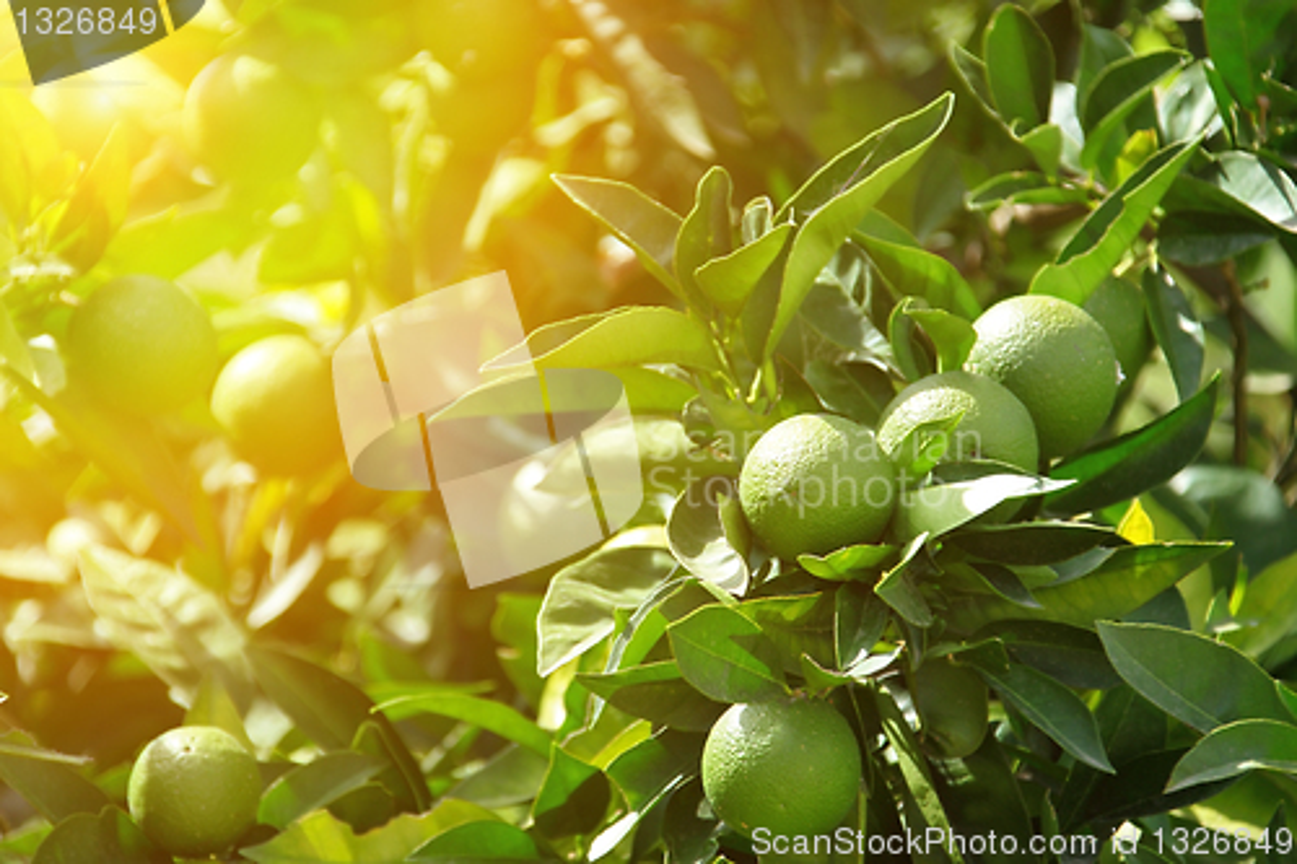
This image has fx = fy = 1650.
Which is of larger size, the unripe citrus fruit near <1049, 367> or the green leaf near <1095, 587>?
The green leaf
